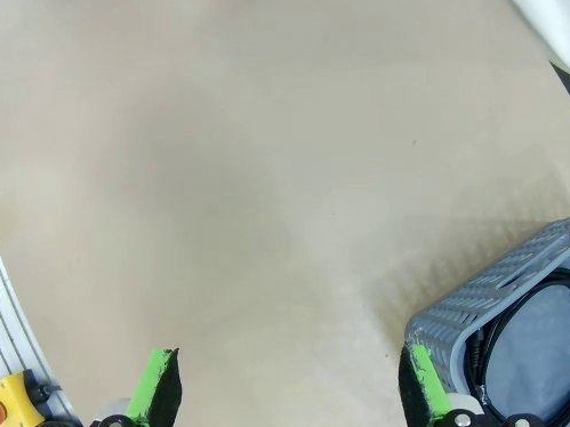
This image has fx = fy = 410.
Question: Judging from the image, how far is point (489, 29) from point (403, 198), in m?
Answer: 0.22

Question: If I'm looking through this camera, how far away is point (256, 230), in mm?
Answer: 343

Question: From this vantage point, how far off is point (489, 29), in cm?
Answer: 37

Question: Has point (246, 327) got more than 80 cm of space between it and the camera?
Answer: no

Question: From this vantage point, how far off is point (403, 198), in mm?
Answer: 349

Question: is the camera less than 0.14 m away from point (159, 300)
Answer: no

